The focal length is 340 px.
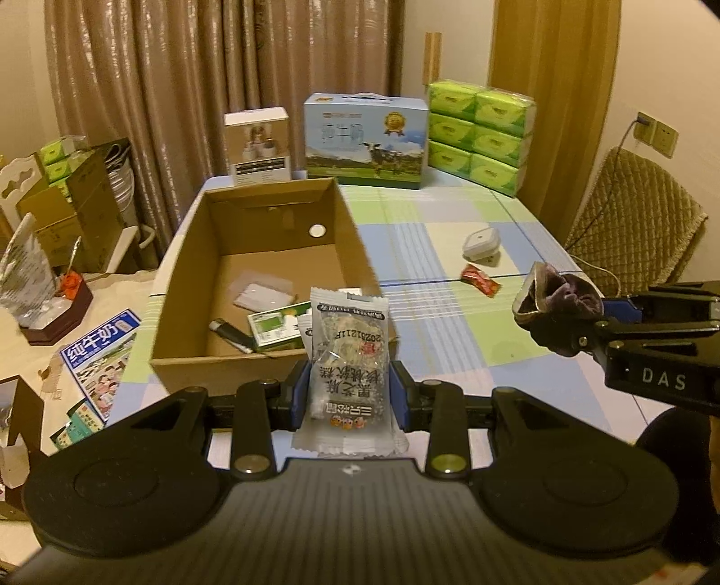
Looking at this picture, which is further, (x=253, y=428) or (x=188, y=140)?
(x=188, y=140)

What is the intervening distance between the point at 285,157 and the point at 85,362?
2.093ft

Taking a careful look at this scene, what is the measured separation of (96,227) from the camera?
3.243 ft

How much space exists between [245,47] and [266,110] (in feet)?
2.975

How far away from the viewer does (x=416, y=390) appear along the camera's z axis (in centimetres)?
10.5

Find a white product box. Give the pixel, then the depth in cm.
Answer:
(259, 146), 65.4 cm

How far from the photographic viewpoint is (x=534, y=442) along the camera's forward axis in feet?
0.200

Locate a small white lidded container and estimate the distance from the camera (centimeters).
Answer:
[482,241], 54.7 centimeters

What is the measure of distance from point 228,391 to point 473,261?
0.465 m

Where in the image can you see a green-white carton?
[275, 326]

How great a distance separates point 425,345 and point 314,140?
0.533m

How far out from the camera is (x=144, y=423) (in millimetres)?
71

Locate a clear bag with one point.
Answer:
(261, 295)

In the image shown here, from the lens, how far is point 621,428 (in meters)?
0.310

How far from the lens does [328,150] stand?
0.733 m

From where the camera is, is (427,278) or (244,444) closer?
(244,444)

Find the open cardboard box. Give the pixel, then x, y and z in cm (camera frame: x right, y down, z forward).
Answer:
(189, 288), at (-19.9, 0.4, 38.2)

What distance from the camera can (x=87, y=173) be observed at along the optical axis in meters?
0.914

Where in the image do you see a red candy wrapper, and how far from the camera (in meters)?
[480, 280], 0.521 meters

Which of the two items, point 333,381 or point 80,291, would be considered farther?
point 80,291

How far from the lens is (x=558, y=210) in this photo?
104.7cm

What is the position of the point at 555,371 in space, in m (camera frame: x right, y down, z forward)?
(0.283, 0.120, 0.393)

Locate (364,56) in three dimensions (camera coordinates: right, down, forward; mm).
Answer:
(63, -1090, 1333)
